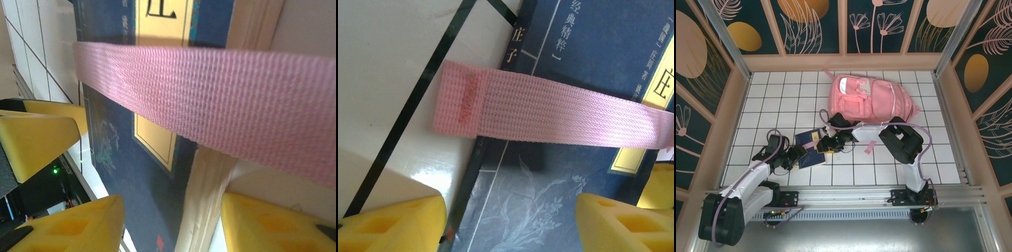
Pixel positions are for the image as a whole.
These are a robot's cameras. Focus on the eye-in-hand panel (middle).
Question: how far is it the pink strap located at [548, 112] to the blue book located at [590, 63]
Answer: About 32 millimetres

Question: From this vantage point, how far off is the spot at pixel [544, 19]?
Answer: About 76 millimetres

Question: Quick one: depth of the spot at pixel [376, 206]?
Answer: About 73 millimetres

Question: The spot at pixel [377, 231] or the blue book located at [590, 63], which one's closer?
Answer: The spot at pixel [377, 231]

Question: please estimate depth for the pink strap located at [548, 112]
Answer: About 85 millimetres

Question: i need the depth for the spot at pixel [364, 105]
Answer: About 61 millimetres

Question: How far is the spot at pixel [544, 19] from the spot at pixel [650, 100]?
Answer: About 90 millimetres

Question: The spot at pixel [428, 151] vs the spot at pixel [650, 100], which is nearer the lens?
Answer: The spot at pixel [428, 151]

